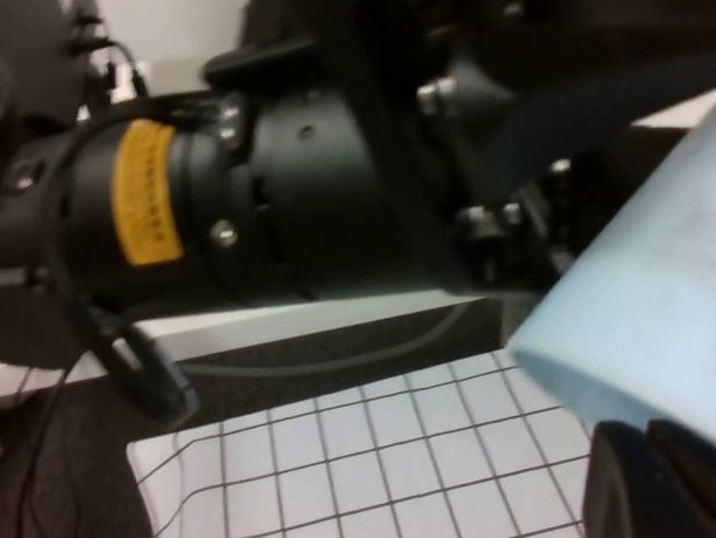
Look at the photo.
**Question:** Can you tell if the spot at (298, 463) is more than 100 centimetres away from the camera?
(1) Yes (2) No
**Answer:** 2

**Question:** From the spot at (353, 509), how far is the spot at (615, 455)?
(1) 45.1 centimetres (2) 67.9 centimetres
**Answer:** 1

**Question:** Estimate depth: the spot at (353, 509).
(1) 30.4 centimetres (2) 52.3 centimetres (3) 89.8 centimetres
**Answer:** 2

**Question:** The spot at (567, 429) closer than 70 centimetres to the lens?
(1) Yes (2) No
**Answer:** 1

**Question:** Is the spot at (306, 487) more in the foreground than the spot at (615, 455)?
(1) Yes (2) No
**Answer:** 2

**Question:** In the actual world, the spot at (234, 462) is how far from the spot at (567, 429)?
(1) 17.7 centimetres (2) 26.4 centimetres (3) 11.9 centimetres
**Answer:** 2

